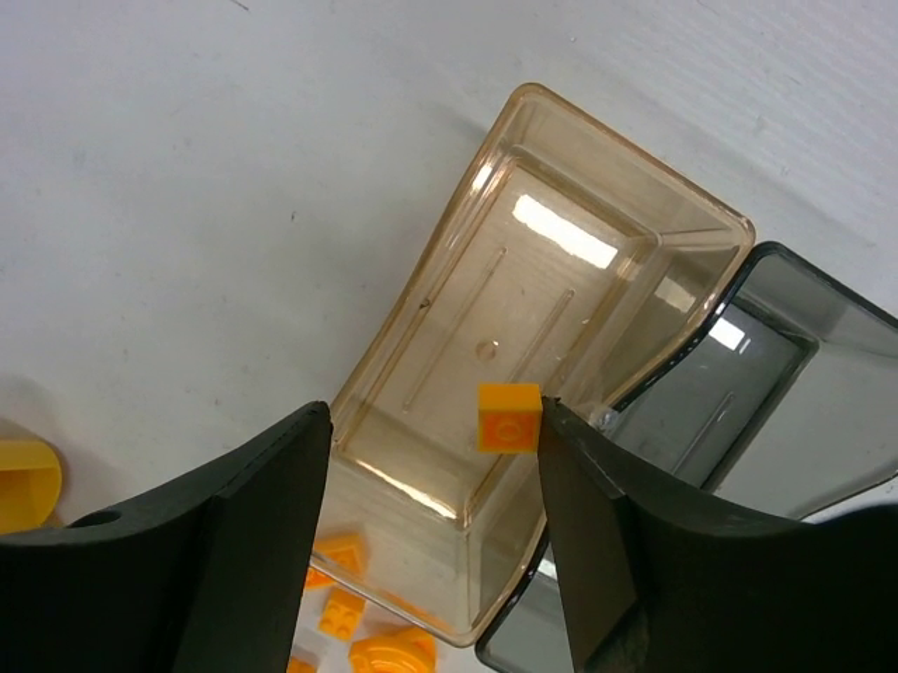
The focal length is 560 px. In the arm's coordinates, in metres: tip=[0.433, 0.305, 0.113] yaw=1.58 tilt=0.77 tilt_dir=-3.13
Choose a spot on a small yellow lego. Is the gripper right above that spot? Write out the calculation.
Small yellow lego: at (510, 407)
Going straight down, the gripper lands at: (441, 366)
Gap right in the image ≈ 0.019 m
Gap up in the image ≈ 0.003 m
Image right, in the arm's axes = (cos(yaw), sin(yaw)) = (cos(1.58), sin(1.58)) = (-0.009, 1.000)
Image up, in the arm's axes = (-sin(yaw), cos(yaw)) = (-1.000, -0.009)
Move = gap right × image right + gap up × image up = 0.019 × (-0.009, 1.000) + 0.003 × (-1.000, -0.009) = (-0.003, 0.019) m
New position = tip + move = (0.433, 0.305) + (-0.003, 0.019) = (0.430, 0.324) m
Length of the move = √((-0.003)² + 0.019²) = 0.019 m
Lined up (within 0.02 m)? 0.019 < 0.02, so yes
